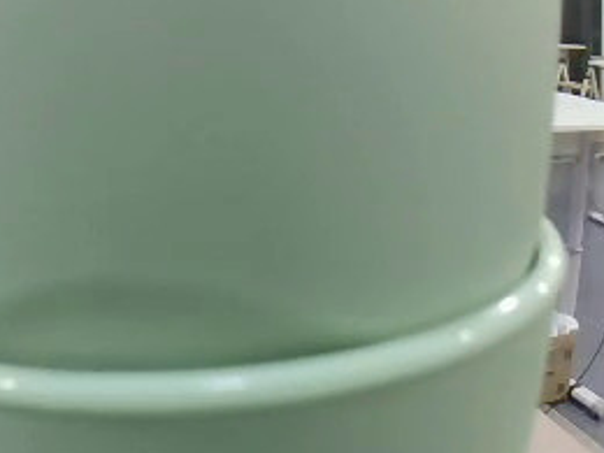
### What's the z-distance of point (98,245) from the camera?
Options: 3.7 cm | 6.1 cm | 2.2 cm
6.1 cm

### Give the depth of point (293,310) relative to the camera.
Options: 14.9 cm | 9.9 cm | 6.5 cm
6.5 cm

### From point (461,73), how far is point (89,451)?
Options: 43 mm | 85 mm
43 mm

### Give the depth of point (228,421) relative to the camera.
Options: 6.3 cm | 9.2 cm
6.3 cm

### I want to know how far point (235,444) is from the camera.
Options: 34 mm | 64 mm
64 mm

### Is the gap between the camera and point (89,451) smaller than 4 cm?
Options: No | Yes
No

